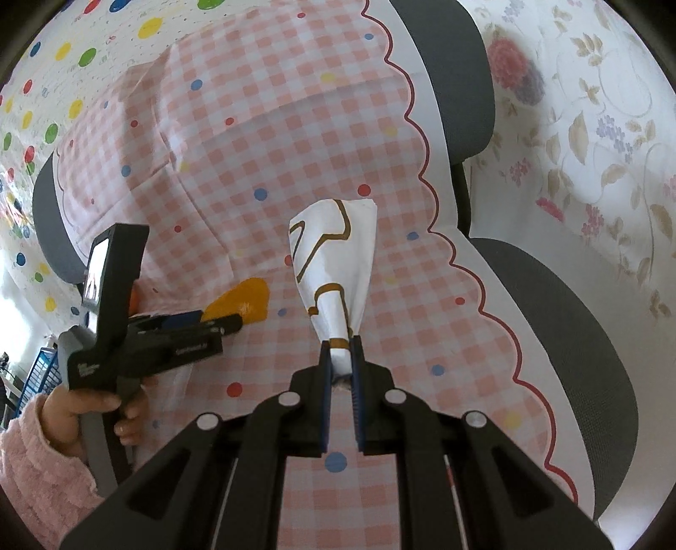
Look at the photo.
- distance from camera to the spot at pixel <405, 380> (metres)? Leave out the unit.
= 0.177
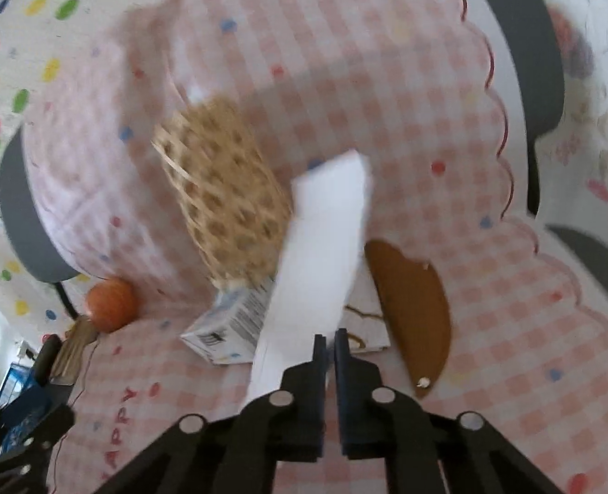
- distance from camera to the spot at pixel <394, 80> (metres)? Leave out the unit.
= 0.203
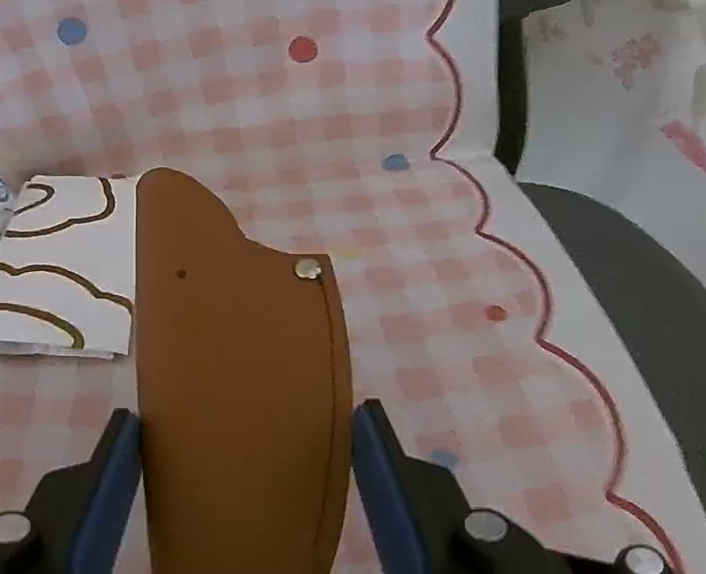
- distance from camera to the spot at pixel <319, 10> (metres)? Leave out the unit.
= 0.252
